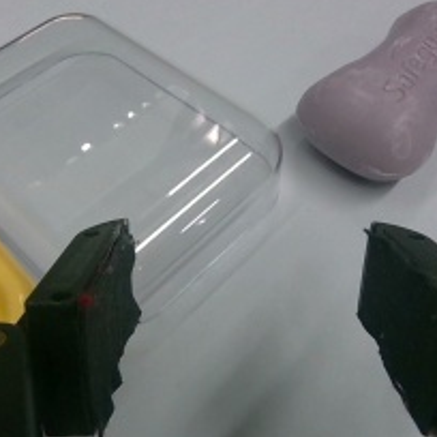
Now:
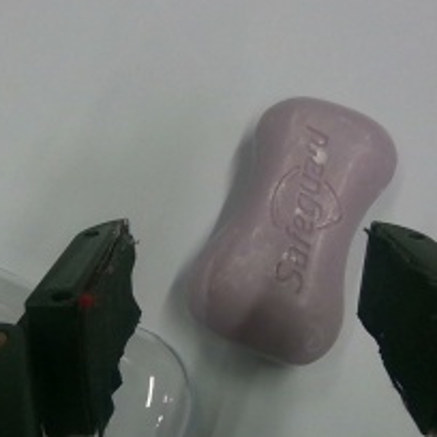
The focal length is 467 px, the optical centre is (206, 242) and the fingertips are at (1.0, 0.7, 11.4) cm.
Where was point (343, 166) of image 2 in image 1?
out of view
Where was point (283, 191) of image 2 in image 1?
[407, 43]
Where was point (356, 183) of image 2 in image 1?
out of view
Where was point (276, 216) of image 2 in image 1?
[395, 54]
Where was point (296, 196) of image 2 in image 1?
[417, 47]
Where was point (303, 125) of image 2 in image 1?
out of view
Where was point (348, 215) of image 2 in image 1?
out of view
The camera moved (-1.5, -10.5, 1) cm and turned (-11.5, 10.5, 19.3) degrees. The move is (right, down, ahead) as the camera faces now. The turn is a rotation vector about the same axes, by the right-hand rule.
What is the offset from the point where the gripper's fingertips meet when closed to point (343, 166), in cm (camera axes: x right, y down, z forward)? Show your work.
Match in image 1: out of view, so can't triangulate
Depth by eye: about 15.2 cm
Right of the camera = (x - centre x) * depth / focal length = (343 - 206) * 15.2 / 467 = 4.5 cm
Down from the camera = (y - centre y) * depth / focal length = (166 - 242) * 15.2 / 467 = -2.5 cm
From the fingertips = (right, down, depth) - fingertips = (4.5, -2.5, 15.2) - (1.0, 0.7, 11.4) = (3.5, -3.2, 3.8) cm
Between the fingers? no
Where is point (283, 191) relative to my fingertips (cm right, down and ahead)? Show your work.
Match in image 1: (407, 43)
Lens distortion: small
Without the rotation = (407, 43) rotated by (11.5, -10.5, -19.3) degrees = (235, -113)
Parallax in y = -113 - 191 = -304 px
Pixels from centre = -113 - 242 = -355 px
Depth = (focal length * move down - pixels from centre * move ahead) / parallax = (467 * (-10.5) - (-355) * 1) / (-304) = (-4903.5 - (-355)) / (-304) = -4548.5 / (-304) = 15.0 cm
Right of the camera = (x - centre x) * depth / focal length = (283 - 206) * 15.0 / 467 = 2.5 cm
Down from the camera = (y - centre y) * depth / focal length = (191 - 242) * 15.0 / 467 = -1.6 cm
From the fingertips = (right, down, depth) - fingertips = (2.5, -1.6, 15.0) - (1.0, 0.7, 11.4) = (1.5, -2.3, 3.6) cm
Between the fingers? no
